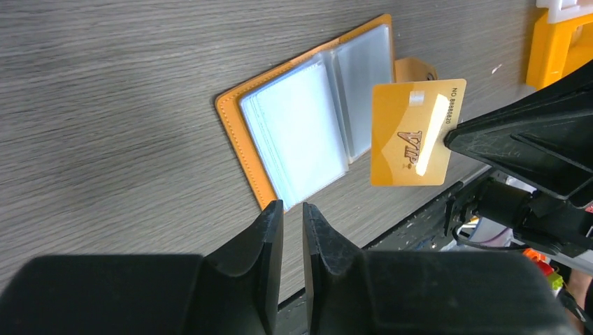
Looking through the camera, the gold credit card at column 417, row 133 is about 196 mm away.
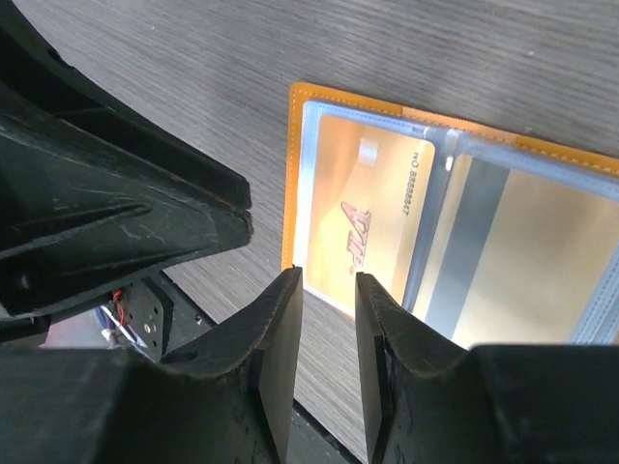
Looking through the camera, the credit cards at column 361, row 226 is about 183 mm away.
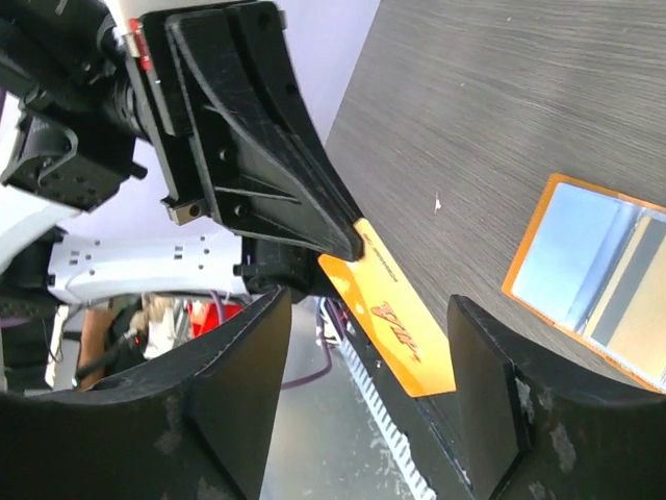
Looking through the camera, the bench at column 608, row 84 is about 311 mm away.
